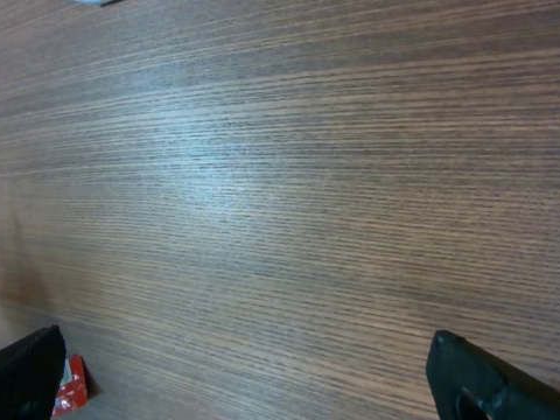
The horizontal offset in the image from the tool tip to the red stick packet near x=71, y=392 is 120 millimetres left.
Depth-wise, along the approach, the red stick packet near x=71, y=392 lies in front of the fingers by 109 millimetres.
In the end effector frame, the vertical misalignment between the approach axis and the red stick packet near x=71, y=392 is 150 millimetres down.
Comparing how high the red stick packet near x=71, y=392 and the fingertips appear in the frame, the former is lower.
